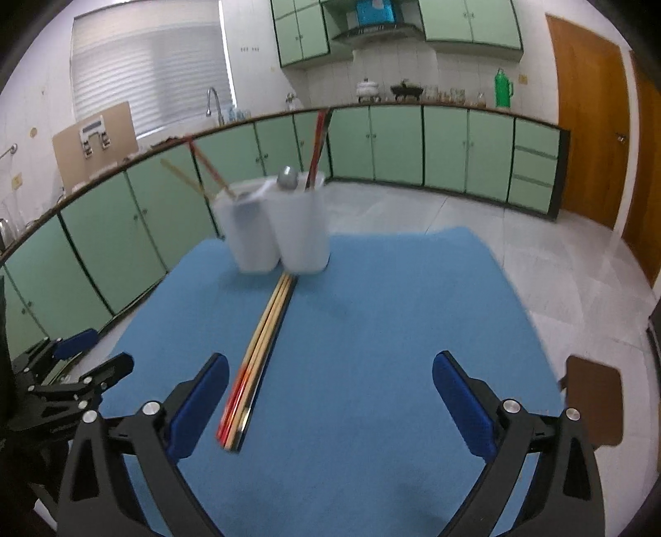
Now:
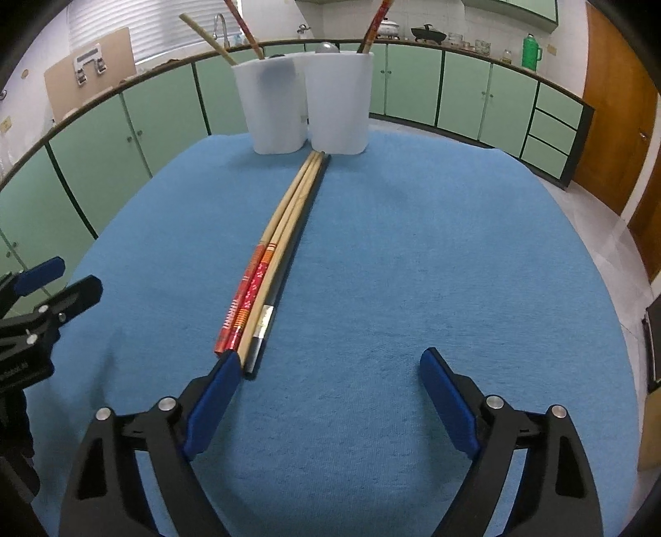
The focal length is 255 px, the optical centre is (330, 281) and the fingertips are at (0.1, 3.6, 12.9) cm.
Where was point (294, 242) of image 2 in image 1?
[264, 364]
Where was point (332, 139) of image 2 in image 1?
[297, 261]
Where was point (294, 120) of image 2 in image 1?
[266, 247]
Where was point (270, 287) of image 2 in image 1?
[248, 398]
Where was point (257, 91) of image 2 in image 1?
[234, 225]
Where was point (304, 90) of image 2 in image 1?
[269, 225]
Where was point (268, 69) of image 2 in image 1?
[240, 208]
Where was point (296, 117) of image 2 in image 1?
[267, 244]
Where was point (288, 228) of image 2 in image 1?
[260, 354]
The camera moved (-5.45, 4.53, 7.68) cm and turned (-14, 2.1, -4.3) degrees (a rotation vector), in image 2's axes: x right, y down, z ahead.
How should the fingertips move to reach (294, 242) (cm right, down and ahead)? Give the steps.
In image 1: (264, 364)
Lens distortion: too large to triangulate
Depth ≈ 17.0 cm
Right of the camera = (x − centre x) × depth / focal length = (294 − 330) × 17.0 / 255 = -2.4 cm
Down from the camera = (y − centre y) × depth / focal length = (242 − 281) × 17.0 / 255 = -2.6 cm
Offset = (right, down, depth) − fingertips = (-2.4, -2.6, 17.0) − (0.1, 3.6, 12.9) = (-2.5, -6.2, 4.1) cm
Would closing now pinch that exact spot? no
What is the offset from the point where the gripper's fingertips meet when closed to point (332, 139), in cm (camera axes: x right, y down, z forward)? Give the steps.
In image 1: (297, 261)
Lens distortion: too large to triangulate
Depth ≈ 25.3 cm
Right of the camera ≈ 0.2 cm
Down from the camera ≈ -15.8 cm
Offset = (right, down, depth) − fingertips = (0.2, -15.8, 25.3) − (0.1, 3.6, 12.9) = (0.1, -19.4, 12.4) cm
Would closing now pinch that exact spot? no
